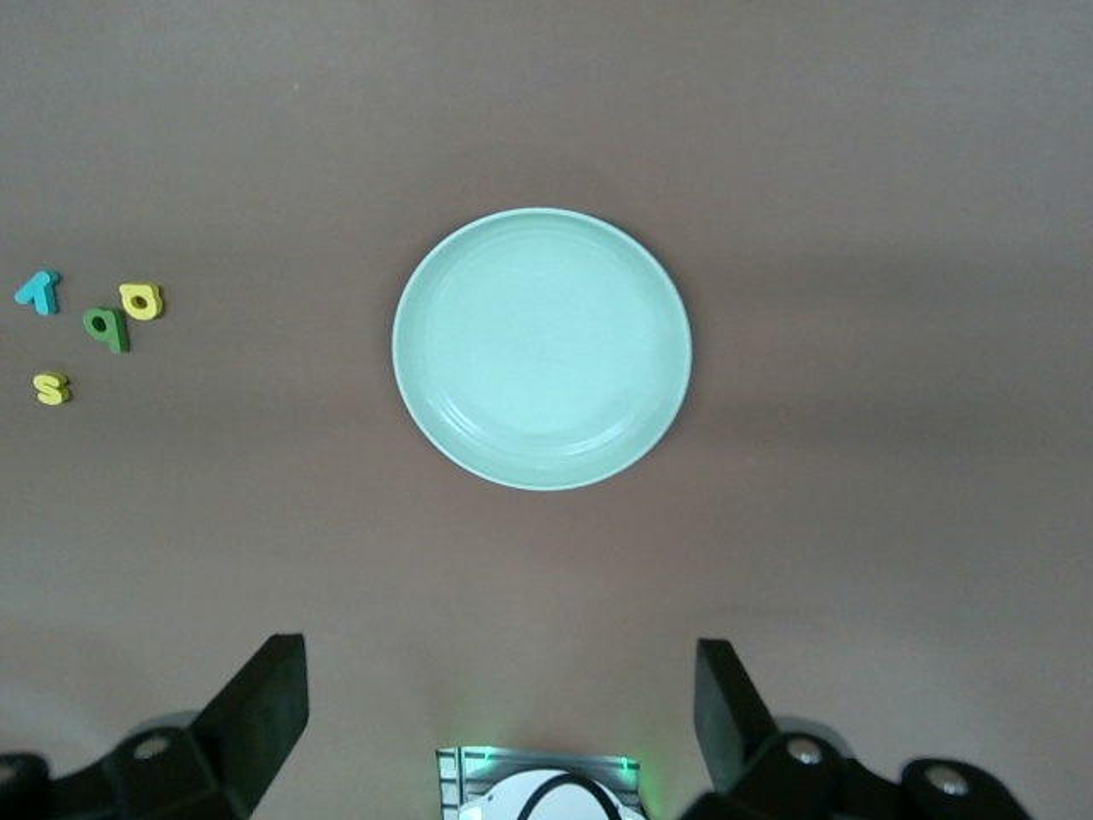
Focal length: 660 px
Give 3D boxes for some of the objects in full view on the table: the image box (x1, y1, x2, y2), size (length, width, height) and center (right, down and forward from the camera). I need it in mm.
1. light turquoise plate: [393, 208, 692, 490], [194, 191, 20], [-4, -37, 454] mm

